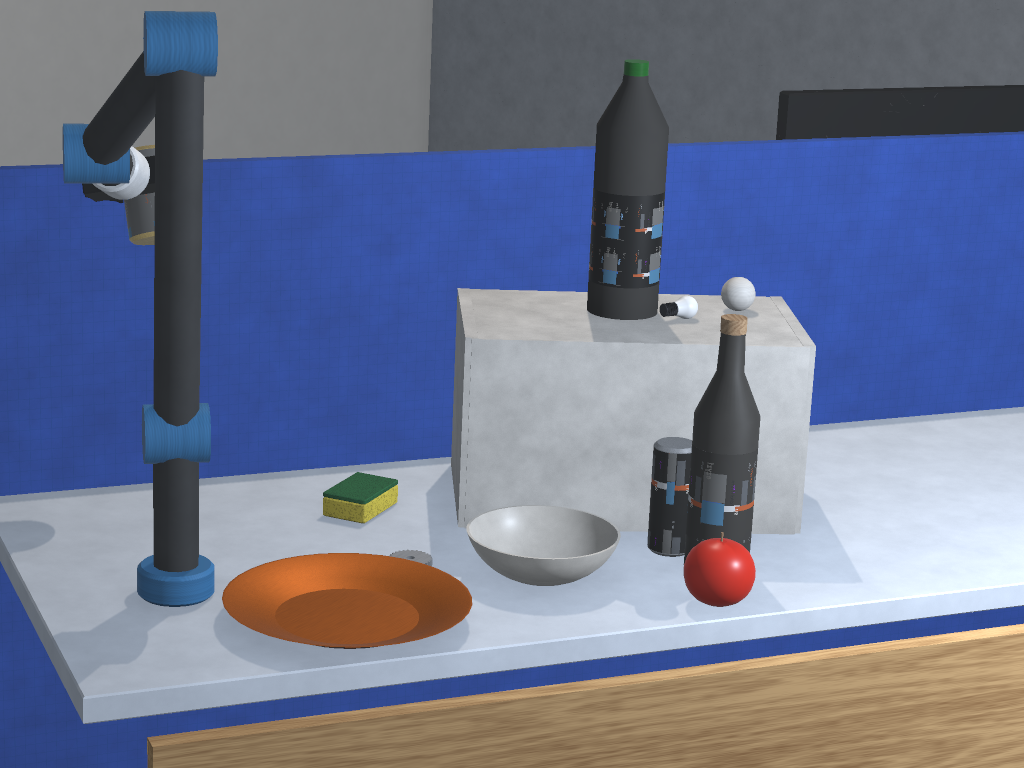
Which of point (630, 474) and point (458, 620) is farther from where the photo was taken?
point (630, 474)

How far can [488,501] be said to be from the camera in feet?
8.98

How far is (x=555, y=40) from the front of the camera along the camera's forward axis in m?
6.46

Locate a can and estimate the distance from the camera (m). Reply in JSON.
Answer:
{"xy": [669, 496], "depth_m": 2.658}

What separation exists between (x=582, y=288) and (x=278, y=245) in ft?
1.45

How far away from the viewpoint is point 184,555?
8.113 feet

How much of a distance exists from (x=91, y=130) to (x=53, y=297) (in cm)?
47.4

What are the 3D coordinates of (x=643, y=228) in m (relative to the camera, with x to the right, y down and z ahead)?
(0.159, -0.189, 2.762)

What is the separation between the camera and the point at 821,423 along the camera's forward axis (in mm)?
3337

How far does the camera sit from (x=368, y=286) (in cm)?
300.4

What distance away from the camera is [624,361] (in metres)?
2.70

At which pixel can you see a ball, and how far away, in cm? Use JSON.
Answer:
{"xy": [738, 293], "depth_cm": 283.2}

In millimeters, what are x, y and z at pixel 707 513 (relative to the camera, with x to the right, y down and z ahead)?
(224, 148, 2605)

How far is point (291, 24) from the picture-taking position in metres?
6.36

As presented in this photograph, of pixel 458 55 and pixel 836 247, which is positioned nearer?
pixel 836 247

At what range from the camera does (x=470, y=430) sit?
2.71 metres

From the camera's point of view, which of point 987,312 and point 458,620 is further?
point 987,312

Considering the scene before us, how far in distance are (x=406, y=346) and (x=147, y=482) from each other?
387 millimetres

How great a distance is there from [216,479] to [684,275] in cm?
73.7
